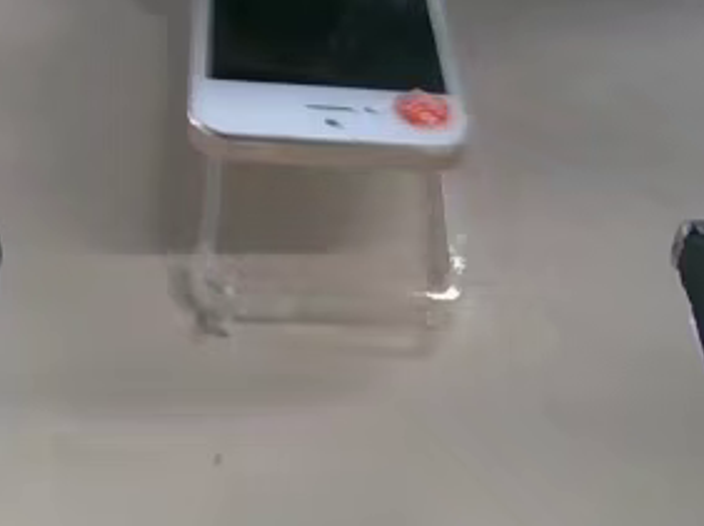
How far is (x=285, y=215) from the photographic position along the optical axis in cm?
22.7

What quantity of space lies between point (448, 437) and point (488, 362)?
0.020 meters

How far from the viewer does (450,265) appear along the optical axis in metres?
0.221

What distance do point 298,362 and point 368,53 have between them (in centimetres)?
6.7

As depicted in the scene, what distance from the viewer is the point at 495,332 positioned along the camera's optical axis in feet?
0.688

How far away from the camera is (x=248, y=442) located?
0.618 feet

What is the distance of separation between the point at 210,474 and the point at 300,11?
10.2cm

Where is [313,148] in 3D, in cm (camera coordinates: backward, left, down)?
(-19.3, 0.8, -2.3)

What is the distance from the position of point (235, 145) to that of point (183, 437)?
57 millimetres

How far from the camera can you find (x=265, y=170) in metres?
0.237

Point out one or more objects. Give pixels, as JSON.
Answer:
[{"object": "clear case", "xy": [323, 287]}]

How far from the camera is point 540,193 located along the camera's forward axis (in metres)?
0.236

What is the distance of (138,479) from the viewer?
0.594 ft

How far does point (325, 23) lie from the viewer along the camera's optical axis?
0.702 feet

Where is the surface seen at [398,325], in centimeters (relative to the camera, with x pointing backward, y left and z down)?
(-20.9, -0.9, 1.3)
